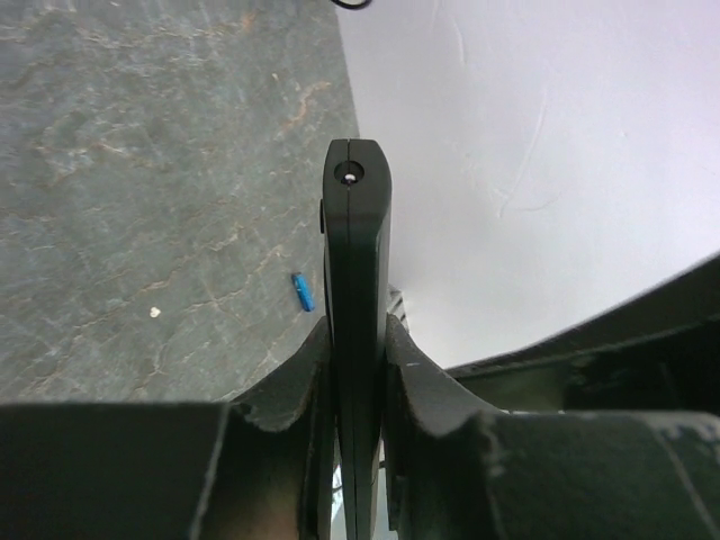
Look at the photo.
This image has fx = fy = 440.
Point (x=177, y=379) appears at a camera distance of 28.7 centimeters.
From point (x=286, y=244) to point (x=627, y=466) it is 42.0 centimeters.
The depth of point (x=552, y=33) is 60.0 centimeters.
